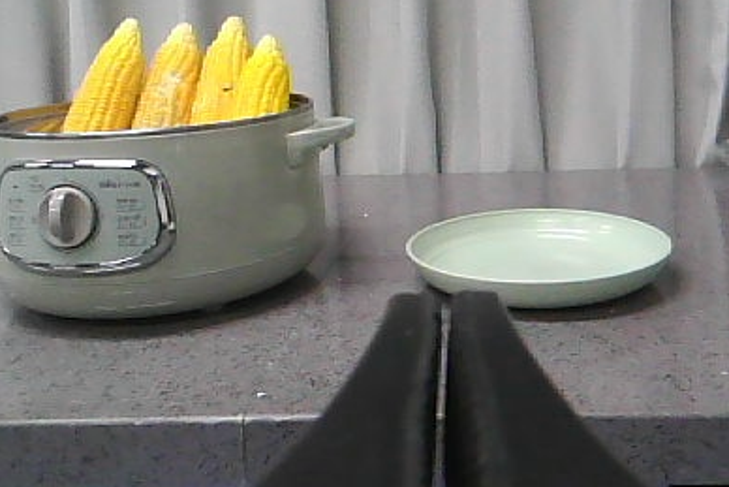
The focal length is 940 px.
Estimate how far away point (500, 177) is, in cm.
108.8
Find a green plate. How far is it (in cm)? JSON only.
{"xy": [542, 256], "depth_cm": 73.6}
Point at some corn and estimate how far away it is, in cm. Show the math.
Location: (106, 96)
Edge pixels: (89, 71), (138, 95)
Size in pixels = √((138 − 89)² + (95 − 71)²) = 55 px
True size ≈ 4.2 cm
Distance = focal length × true size ÷ size in pixels = 940 × 4.2 ÷ 55 = 71.8 cm
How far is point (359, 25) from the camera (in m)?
1.11
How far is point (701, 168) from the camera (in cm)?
109.3
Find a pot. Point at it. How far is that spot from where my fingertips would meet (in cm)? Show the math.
Where the fingertips would meet: at (447, 363), depth ≈ 12.0 cm
Pot: at (177, 219), depth ≈ 60.8 cm
Ahead = object depth − fingertip depth = 60.8 − 12.0 = 48.8 cm
Right of the fingertips ≈ -17.4 cm
Down from the fingertips ≈ 2.8 cm
Distance = √(ahead² + right² + down²) = √(48.8² + (-17.4)² + 2.8²) = 51.9 cm
